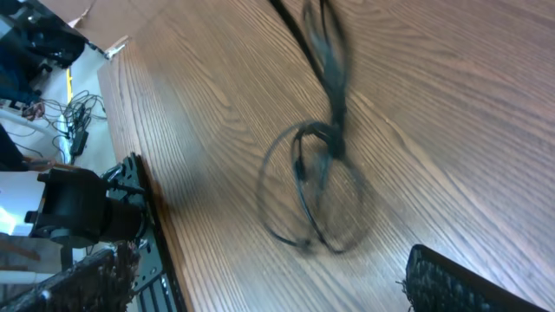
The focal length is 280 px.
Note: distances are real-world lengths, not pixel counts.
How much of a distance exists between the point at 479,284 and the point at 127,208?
0.437 meters

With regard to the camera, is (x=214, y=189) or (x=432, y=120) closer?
(x=432, y=120)

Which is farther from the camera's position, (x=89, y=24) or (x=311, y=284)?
(x=89, y=24)

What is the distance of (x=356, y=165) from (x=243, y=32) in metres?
0.371

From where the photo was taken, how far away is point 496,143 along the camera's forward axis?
30.2cm

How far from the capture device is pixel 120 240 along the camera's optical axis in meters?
0.406

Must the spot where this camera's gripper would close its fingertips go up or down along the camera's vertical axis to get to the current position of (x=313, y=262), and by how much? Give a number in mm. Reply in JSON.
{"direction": "down", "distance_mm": 93}

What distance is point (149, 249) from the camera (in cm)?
41.5

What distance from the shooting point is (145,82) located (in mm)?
641

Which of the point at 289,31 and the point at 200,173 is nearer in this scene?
the point at 200,173

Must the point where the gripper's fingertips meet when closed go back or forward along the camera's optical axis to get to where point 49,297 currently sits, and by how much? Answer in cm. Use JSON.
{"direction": "back", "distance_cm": 3.3}

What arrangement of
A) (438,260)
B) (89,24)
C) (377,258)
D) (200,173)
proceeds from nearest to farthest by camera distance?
(438,260), (377,258), (200,173), (89,24)

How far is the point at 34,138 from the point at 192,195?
255.8 centimetres

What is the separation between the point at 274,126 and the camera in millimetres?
436

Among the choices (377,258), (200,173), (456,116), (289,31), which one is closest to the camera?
(377,258)

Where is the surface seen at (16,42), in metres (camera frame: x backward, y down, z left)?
(-2.731, -1.094, 2.524)

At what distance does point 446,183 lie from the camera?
307 mm

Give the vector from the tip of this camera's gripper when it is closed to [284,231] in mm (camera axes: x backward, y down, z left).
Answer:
(-269, 65, -11)

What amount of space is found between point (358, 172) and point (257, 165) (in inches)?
5.81

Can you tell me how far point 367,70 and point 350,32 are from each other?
85 mm

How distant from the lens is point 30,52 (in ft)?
9.150

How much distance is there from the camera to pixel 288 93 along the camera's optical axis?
1.485 ft

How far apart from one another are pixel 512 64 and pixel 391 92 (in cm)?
13.4

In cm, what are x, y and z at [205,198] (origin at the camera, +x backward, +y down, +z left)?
(-44.0, 6.9, 11.0)

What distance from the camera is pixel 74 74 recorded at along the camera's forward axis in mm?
2748

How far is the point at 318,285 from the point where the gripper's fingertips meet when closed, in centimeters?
25.8

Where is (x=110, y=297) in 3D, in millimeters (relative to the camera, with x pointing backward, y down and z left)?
(-83, 43, 49)
